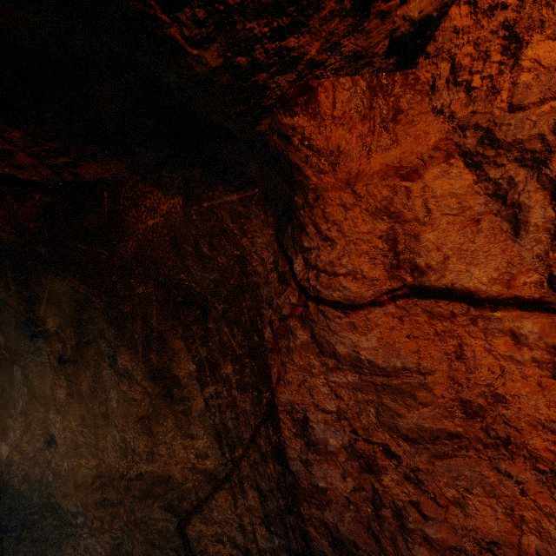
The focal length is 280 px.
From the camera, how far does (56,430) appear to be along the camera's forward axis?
351cm

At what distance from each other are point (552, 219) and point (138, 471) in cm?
312

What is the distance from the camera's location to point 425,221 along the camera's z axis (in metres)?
1.38

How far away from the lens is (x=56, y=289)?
8.72ft

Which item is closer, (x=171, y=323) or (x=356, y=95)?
(x=356, y=95)

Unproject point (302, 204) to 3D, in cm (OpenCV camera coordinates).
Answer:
(14, -41, 157)

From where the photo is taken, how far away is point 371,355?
4.55 feet

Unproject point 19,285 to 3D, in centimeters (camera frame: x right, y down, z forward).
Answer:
(-239, 7, 257)

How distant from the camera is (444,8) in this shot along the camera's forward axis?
1.20m

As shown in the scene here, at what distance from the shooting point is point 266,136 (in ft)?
5.04

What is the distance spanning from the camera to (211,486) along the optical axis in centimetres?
213

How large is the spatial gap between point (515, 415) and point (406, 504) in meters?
0.66

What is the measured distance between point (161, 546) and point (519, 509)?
2.52 m

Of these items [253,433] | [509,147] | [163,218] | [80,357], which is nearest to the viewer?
[509,147]

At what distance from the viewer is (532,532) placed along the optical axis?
3.40 ft

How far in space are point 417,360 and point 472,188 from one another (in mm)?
868

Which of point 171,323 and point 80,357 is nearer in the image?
point 171,323

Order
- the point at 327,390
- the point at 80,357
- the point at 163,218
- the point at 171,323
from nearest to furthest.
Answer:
the point at 327,390 < the point at 163,218 < the point at 171,323 < the point at 80,357

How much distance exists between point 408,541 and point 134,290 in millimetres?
2289

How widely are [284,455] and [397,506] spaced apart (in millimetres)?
670

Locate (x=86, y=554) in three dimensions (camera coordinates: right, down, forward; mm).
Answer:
(-2233, 3225, 3240)

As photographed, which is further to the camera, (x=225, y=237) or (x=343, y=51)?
(x=225, y=237)

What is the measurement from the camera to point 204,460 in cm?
216
